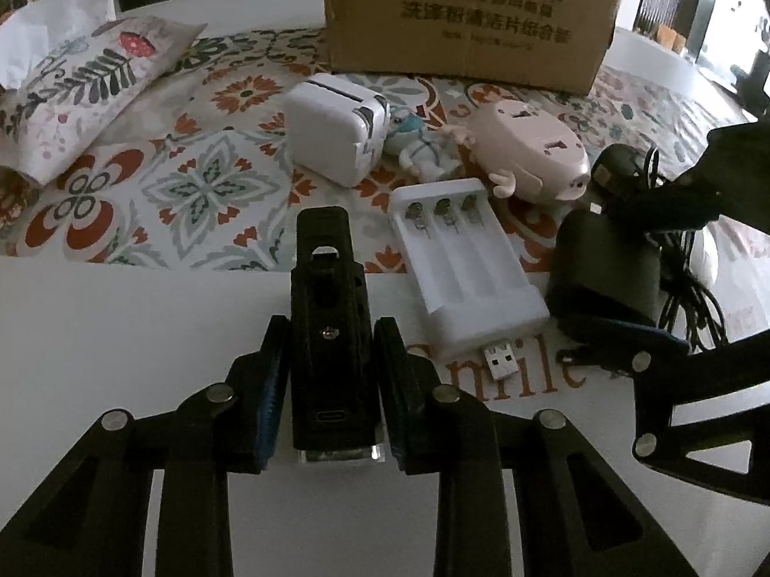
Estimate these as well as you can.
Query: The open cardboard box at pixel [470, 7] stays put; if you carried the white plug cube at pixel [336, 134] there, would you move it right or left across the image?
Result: right
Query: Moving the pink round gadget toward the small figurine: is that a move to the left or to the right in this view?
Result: left
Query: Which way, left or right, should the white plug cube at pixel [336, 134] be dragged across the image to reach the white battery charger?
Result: right
